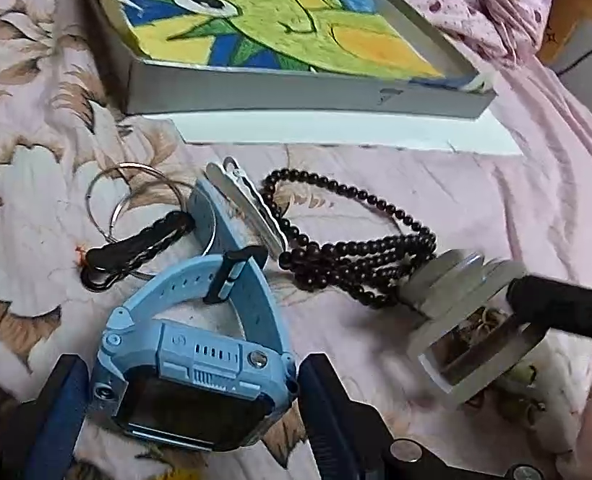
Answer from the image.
Input: What's the distance to point (146, 298) from the camera position? Roughly is fine.
Output: ~0.13 m.
Input: Find the distance between point (333, 468) and the camera. Roughly is fine.
Output: ~0.08 m.
Input: I want to know how far point (191, 443) is from the camera. Roughly is fine.
Output: ~0.12 m.
Input: From where this photo was taken, how far away is point (327, 404)? Roughly is fine.
Output: ~0.10 m.
